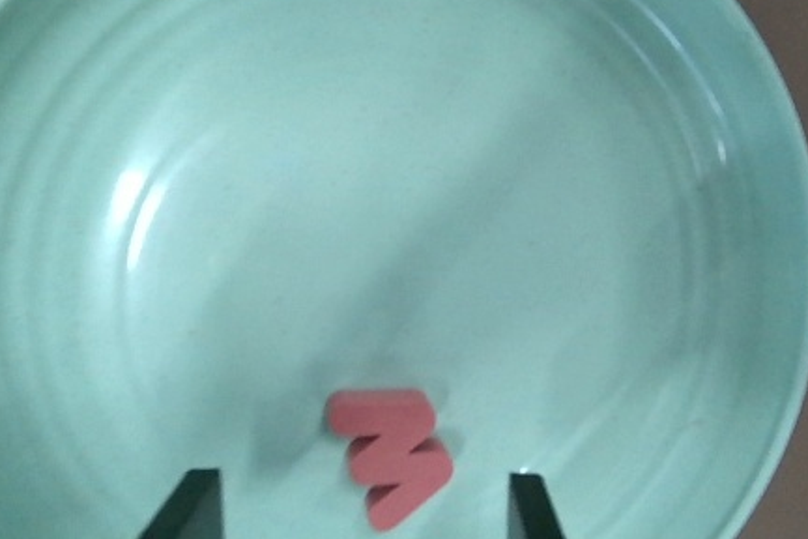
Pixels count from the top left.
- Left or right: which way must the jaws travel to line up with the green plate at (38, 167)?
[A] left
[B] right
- A
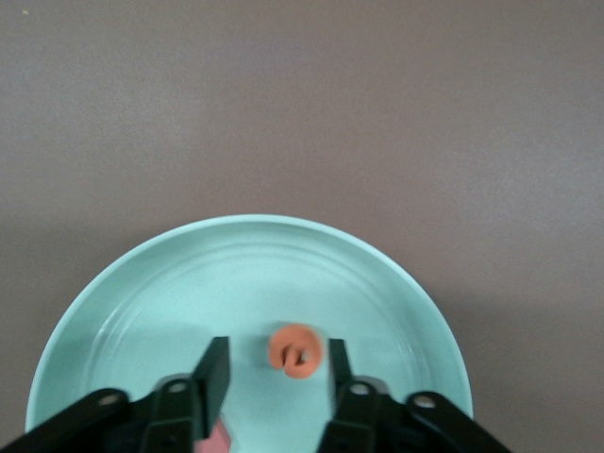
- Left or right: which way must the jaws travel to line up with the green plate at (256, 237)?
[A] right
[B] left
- B
